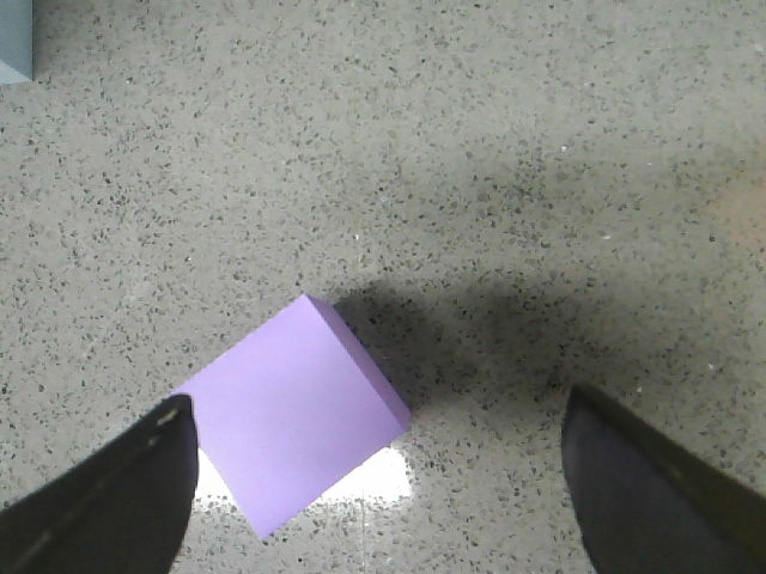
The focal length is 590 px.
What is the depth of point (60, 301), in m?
0.276
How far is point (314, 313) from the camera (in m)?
0.204
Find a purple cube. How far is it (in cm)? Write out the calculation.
Location: (296, 405)
Edges: (239, 343), (338, 478)
Apparent size = sqrt((338 - 239)^2 + (478 - 343)^2) = 167 px
Real size ≈ 5.7 cm
Distance = focal length * real size / apparent size = 590 * 5.7 / 167 = 20.1 cm
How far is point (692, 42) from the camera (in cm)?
26.8
